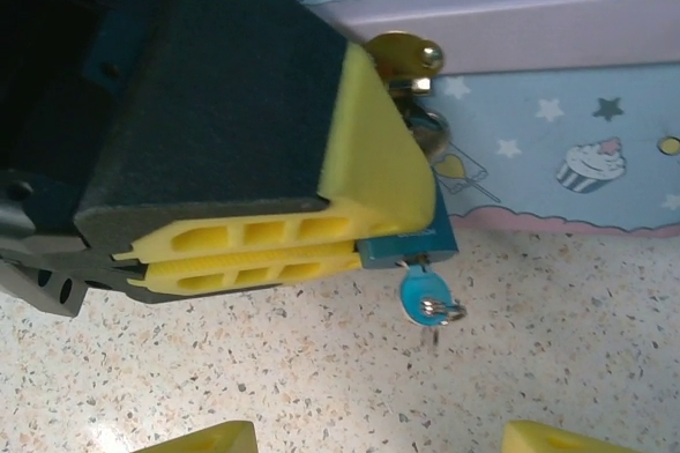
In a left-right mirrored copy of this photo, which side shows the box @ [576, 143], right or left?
left
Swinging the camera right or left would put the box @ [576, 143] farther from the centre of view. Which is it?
left
